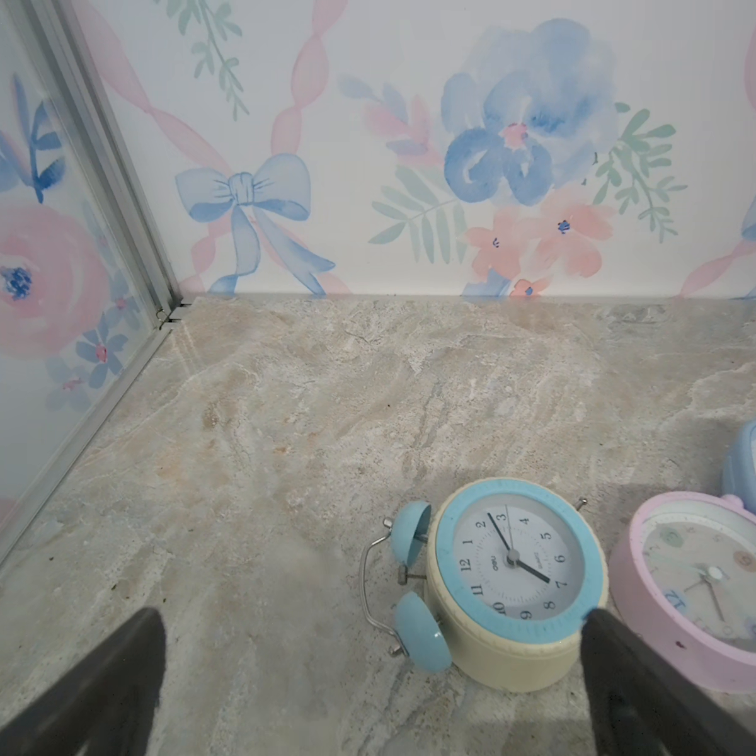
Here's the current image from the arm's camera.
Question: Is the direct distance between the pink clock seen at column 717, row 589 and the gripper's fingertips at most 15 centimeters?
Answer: no

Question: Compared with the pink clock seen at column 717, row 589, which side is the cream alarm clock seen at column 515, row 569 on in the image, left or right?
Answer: left

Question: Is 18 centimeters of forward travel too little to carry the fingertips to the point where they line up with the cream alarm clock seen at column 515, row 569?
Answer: no

